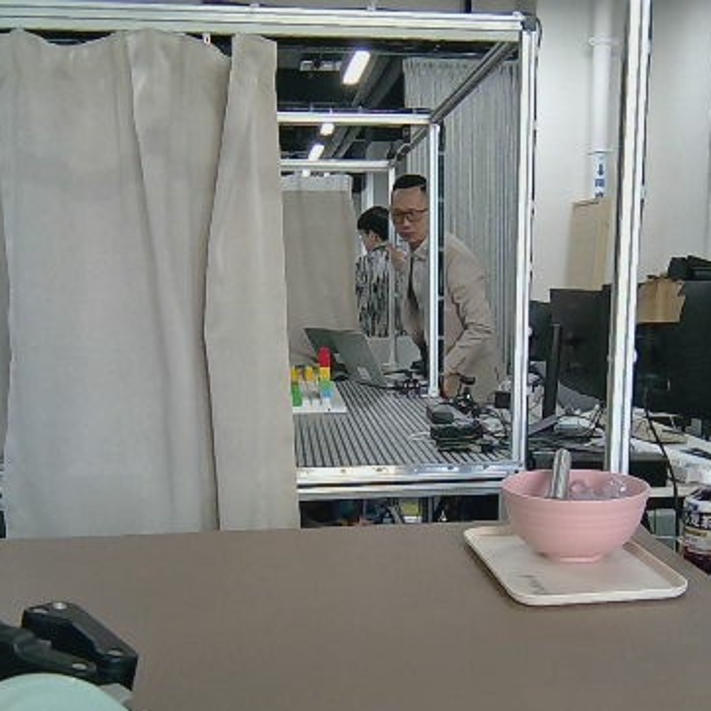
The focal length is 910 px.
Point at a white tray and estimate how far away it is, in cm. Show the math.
Position in the image: (627, 574)
Endpoints: (484, 561), (687, 587)
Size in pixels = √((687 - 484)² + (587 - 561)²) = 205 px
Actual size ≈ 26.0 cm
Distance = focal length × actual size / size in pixels = 910 × 26.0 / 205 = 115.4 cm
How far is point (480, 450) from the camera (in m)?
2.231
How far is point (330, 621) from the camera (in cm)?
101.7
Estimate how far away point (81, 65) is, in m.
1.821
